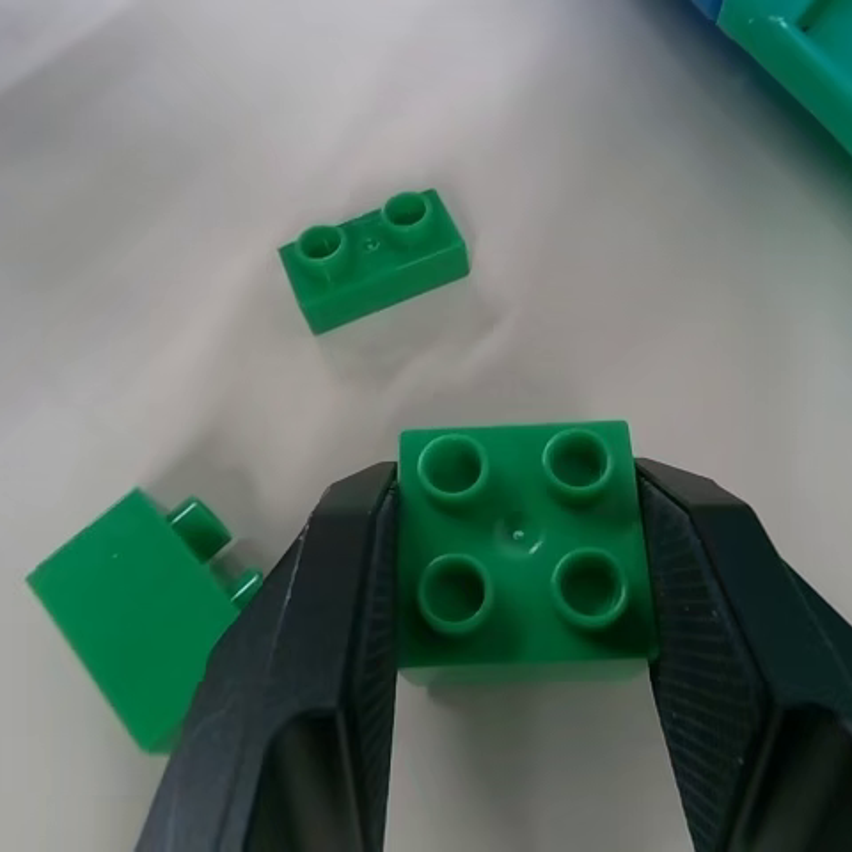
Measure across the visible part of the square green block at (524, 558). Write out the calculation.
Physical size: about 3.1 cm
Endpoints: (521, 425), (528, 677)
Size in the image = sqrt((528 - 521)^2 + (677 - 425)^2) = 252 px
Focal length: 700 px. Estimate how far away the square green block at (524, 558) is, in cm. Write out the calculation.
Depth = focal length * physical size / size in the image = 700 * 3.1 / 252 = 8.6 cm
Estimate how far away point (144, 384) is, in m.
0.14
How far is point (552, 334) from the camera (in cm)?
13.8
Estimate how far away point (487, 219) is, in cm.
15.2
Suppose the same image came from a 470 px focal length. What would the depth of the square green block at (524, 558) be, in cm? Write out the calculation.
Depth = focal length * physical size / size in the image = 470 * 3.1 / 252 = 5.8 cm
